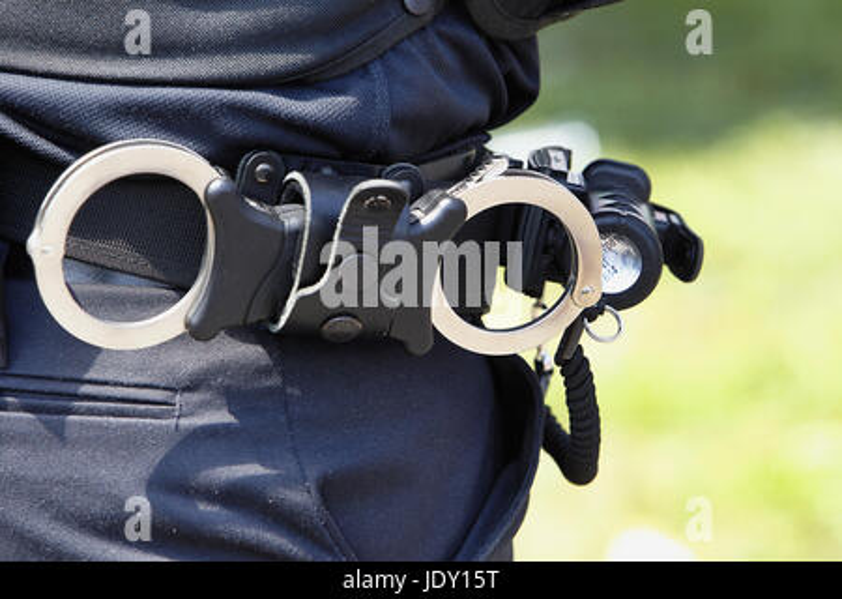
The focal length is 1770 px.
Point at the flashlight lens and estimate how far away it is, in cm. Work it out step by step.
Pixel: (620, 262)
Edges: (618, 234), (620, 292)
Size in the image = √((620 - 618)² + (292 - 234)²) = 58 px
True size ≈ 2.6 cm
Depth = focal length · true size / size in the image = 1770 · 2.6 / 58 = 79.3 cm
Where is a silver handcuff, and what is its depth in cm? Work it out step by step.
Pixel: (201, 175)
Edges: (32, 236), (599, 264)
Size in the image = √((599 - 32)² + (264 - 236)²) = 568 px
True size ≈ 22.2 cm
Depth = focal length · true size / size in the image = 1770 · 22.2 / 568 = 69.2 cm
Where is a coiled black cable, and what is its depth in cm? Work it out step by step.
Pixel: (582, 423)
Edges: (575, 483), (577, 347)
Size in the image = √((577 - 575)² + (483 - 347)²) = 136 px
True size ≈ 6.4 cm
Depth = focal length · true size / size in the image = 1770 · 6.4 / 136 = 83.3 cm
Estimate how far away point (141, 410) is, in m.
0.72
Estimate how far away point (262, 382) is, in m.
0.72
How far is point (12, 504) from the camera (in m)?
0.72
